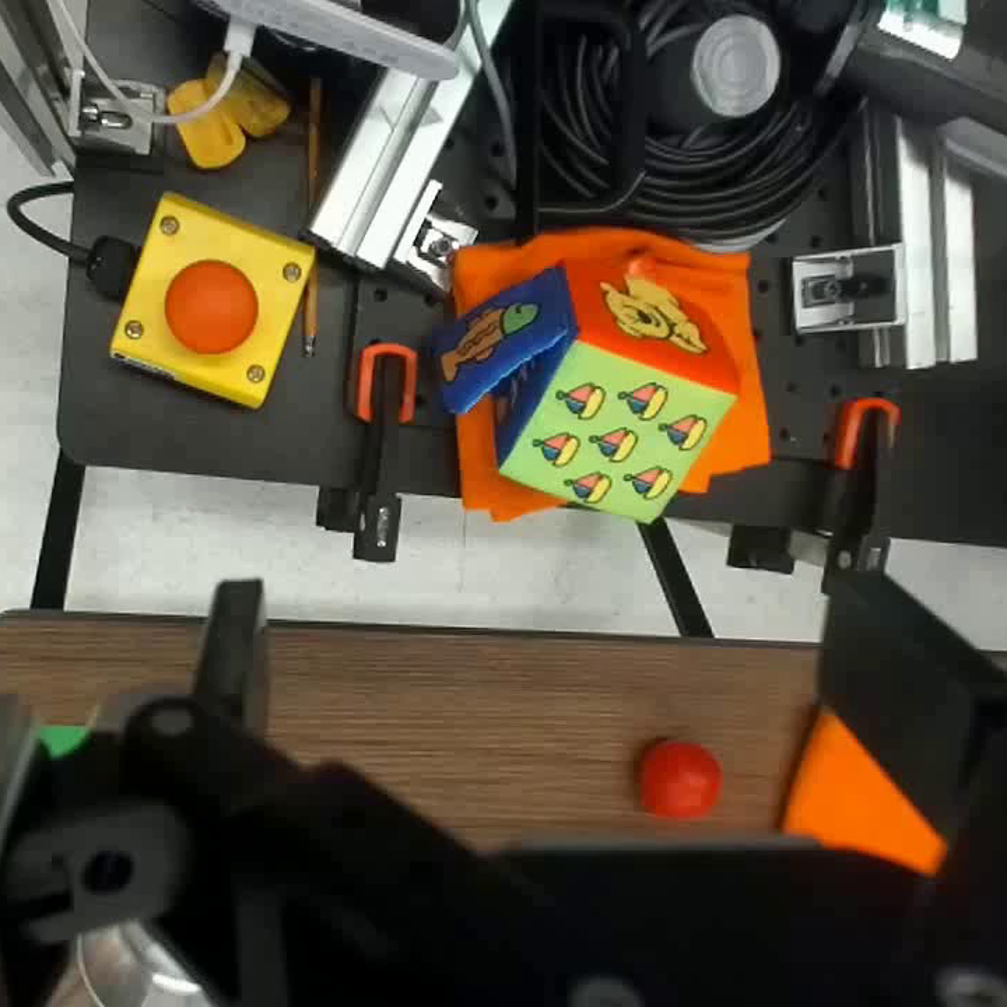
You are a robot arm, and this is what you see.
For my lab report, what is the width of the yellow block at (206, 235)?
Approximately 66 mm
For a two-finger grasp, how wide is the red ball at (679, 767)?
Approximately 44 mm
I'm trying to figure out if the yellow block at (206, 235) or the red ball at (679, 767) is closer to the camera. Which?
The yellow block
